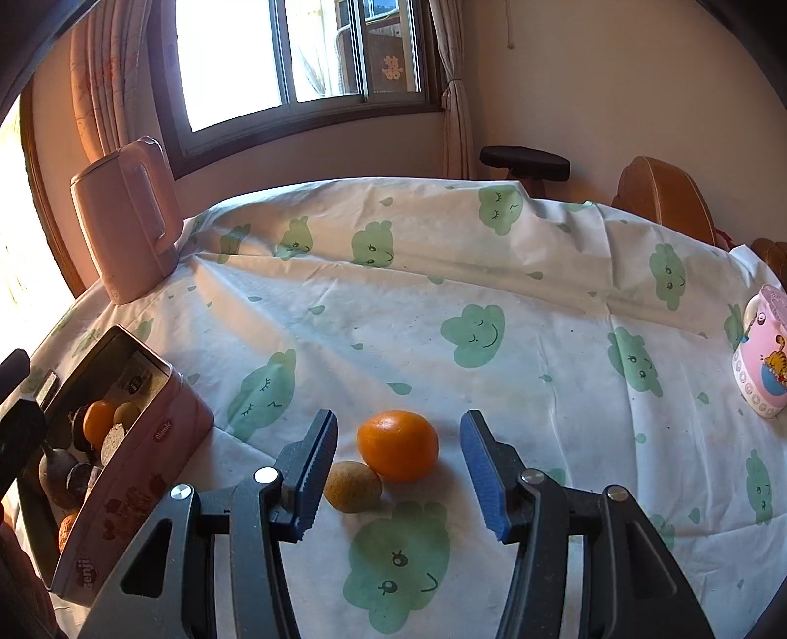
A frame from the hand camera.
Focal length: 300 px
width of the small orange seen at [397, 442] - 3.7 centimeters
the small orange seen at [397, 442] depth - 12.4 centimeters
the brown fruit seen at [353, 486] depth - 11.8 centimeters
